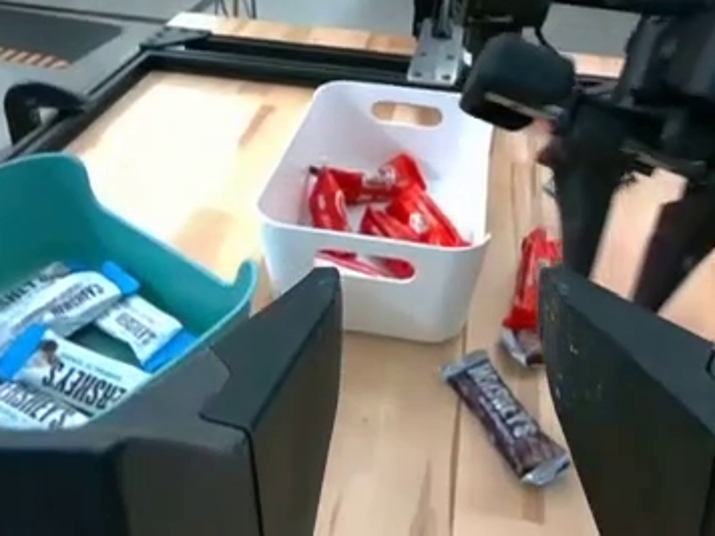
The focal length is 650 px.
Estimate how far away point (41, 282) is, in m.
0.40
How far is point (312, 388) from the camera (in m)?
0.08
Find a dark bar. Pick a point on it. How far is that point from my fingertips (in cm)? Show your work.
Where the fingertips would meet: at (443, 294), depth: about 11.0 cm
Dark bar: at (515, 418), depth: about 35.0 cm
Ahead = object depth - fingertip depth = 35.0 - 11.0 = 24.0 cm
Right of the fingertips: about 6.1 cm
Down from the fingertips: about 10.9 cm
Straight-line distance = sqrt(ahead^2 + right^2 + down^2) = sqrt(24.0^2 + 6.1^2 + 10.9^2) = 27.1 cm
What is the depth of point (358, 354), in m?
0.39
